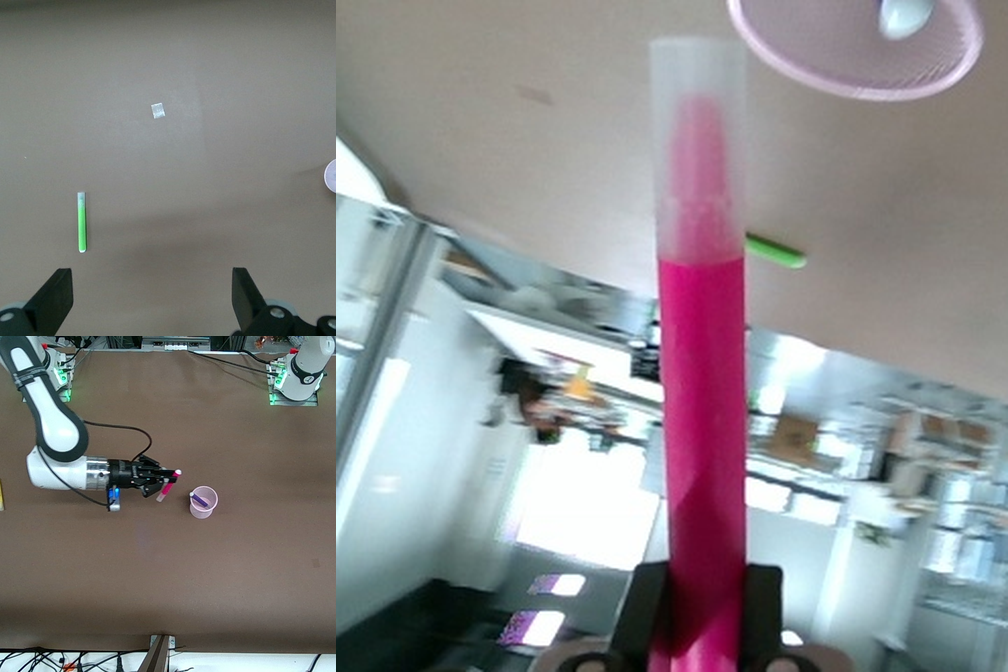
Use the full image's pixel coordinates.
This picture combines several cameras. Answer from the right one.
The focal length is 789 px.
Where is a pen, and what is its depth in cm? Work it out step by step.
Pixel: (702, 366)
Edge pixels: (661, 384), (745, 385)
Size in pixels = sqrt((745 - 661)^2 + (385 - 384)^2) = 84 px
Real size: about 1.5 cm
Depth = focal length * real size / size in pixels = 789 * 1.5 / 84 = 14.1 cm
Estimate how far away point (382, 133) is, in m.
0.88
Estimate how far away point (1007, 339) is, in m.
1.01
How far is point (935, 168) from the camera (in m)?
0.58
